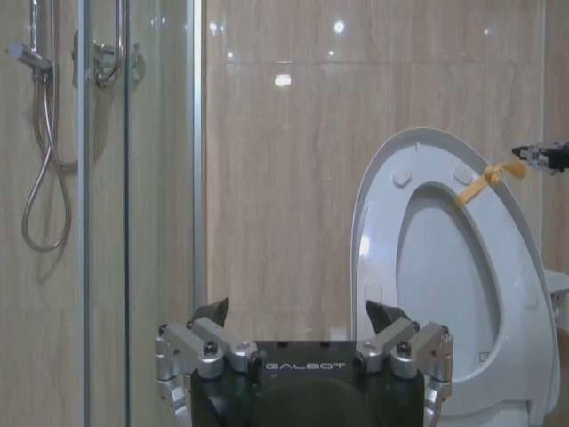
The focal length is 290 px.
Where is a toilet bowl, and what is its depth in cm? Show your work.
Pixel: (460, 269)
Endpoints: (351, 283), (543, 273)
Apparent size = √((543 − 351)² + (283 − 273)²) = 192 px
Real size ≈ 37.3 cm
Distance = focal length × real size ÷ apparent size = 290 × 37.3 ÷ 192 = 56.3 cm
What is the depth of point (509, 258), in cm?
56.7
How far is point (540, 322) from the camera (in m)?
0.523
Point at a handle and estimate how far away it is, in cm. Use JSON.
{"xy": [105, 77], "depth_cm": 49.2}
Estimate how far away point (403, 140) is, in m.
0.676
